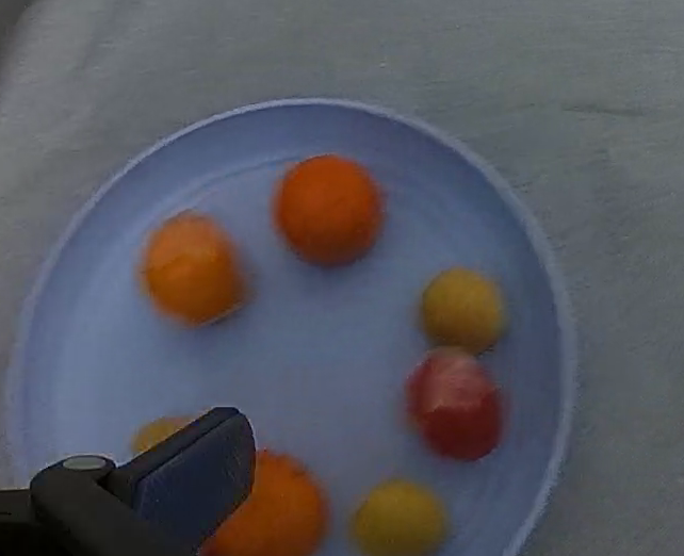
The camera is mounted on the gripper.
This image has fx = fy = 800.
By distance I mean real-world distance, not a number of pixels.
[request] What is the distance between the point at (680,373) and the point at (143,352), measured point to point?
[reply] 18.7 cm.
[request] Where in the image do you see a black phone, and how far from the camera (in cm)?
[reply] Not visible.
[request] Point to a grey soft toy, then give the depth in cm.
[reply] No grey soft toy in this image.
